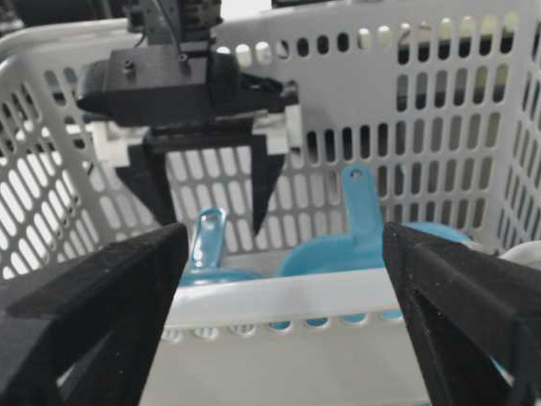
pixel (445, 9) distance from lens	42 centimeters
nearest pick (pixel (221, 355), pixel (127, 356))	pixel (127, 356)
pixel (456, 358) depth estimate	12 centimeters
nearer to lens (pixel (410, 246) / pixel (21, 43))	pixel (410, 246)
